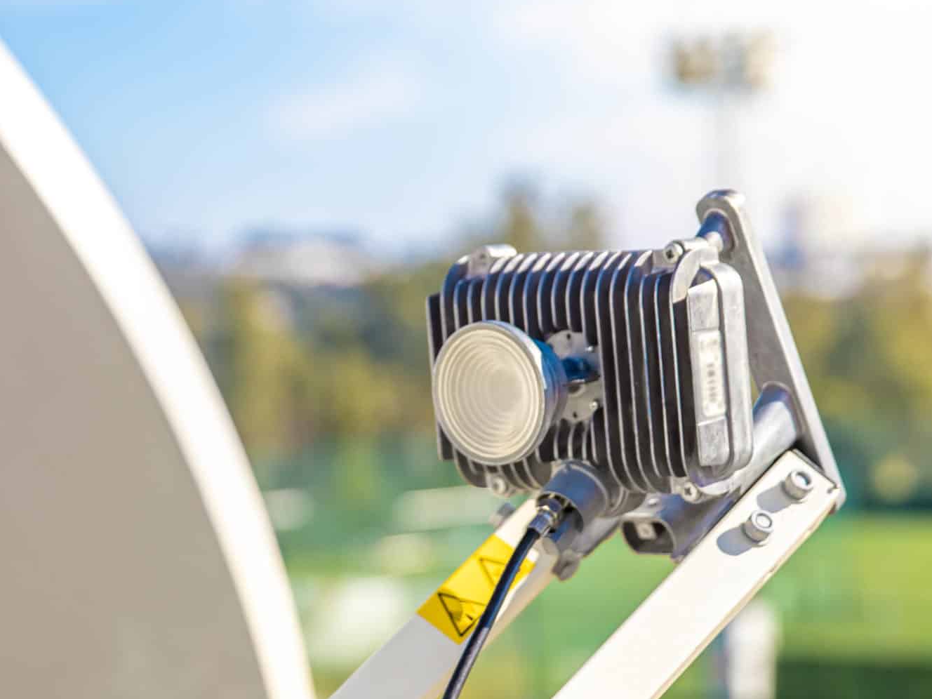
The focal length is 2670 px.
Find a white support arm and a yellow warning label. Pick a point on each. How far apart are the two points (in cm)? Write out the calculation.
White support arm: pixel (409, 670), depth ≈ 165.8 cm
Yellow warning label: pixel (470, 589), depth ≈ 166.6 cm
Difference across the image ≈ 6.3 cm
Depth difference = 166.6 - 165.8 = 0.8 cm
Total distance = √(difference across the image² + depth difference²) = √(6.3² + 0.8²) = 6.4 cm
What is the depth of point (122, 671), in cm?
130.8
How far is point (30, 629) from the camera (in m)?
1.32
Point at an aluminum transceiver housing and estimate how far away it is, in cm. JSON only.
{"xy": [592, 368], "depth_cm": 164.4}
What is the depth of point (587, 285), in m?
1.64
